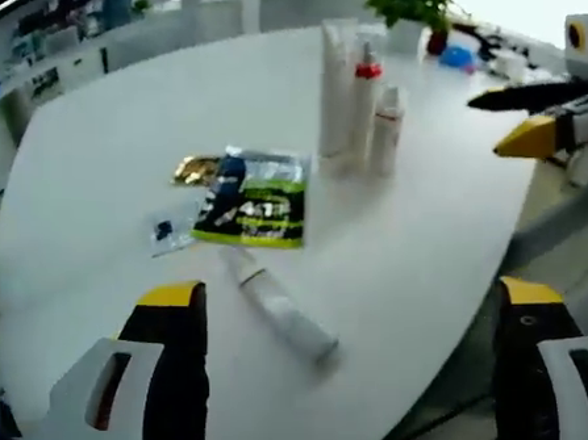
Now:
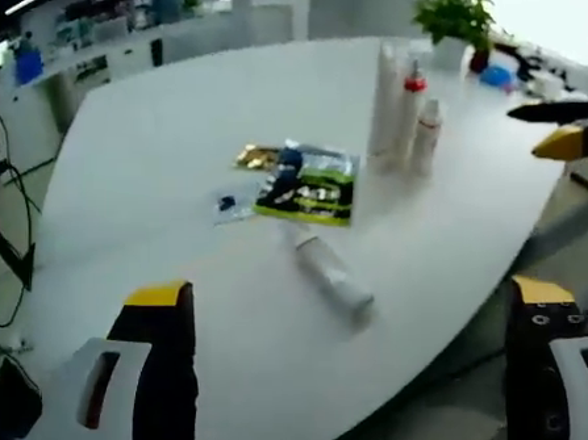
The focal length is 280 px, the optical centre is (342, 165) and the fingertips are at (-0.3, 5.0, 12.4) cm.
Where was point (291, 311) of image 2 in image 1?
[245, 359]
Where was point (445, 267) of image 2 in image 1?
[421, 286]
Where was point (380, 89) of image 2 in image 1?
[328, 79]
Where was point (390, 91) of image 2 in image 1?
[339, 80]
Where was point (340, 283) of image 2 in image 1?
[294, 327]
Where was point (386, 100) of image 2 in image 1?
[335, 92]
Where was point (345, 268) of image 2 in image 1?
[299, 307]
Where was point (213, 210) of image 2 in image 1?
[150, 240]
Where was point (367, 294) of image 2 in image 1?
[330, 339]
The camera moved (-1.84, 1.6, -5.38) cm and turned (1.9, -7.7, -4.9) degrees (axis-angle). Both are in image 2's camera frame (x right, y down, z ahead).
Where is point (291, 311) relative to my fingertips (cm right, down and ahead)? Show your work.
In image 1: (245, 359)
Lens distortion: too large to triangulate
Estimated depth ≈ 22.2 cm
Right of the camera ≈ -4.5 cm
Down from the camera ≈ 13.1 cm
From the fingertips = (right, down, depth) − fingertips = (-4.5, 13.1, 22.2) − (-0.3, 5.0, 12.4) = (-4.2, 8.1, 9.8) cm
Would closing now pinch that exact spot? no
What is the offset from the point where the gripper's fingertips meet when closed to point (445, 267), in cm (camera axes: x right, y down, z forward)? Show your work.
In image 1: (421, 286)
Lens distortion: noticeable, but triangulation still works here
Corrected for the turn = (421, 286) rotated by (-1.9, 7.7, 4.9) degrees = (453, 312)
Disparity in y = 312 − 267 = 45 px
Pixels from centre = 312 − 165 = 147 px
Depth = (focal length × move down − pixels from centre × move ahead) / disparity = (280 × 1.6 − 147 × (-5.38)) / 45 = (448 − (-790.86)) / 45 = 1238.86 / 45 = 27.5 cm
Right of the camera ≈ 11.2 cm
Down from the camera ≈ 11.1 cm
From the fingertips = (right, down, depth) − fingertips = (11.2, 11.1, 27.5) − (-0.3, 5.0, 12.4) = (11.5, 6.1, 15.1) cm
Would closing now pinch that exact spot? no
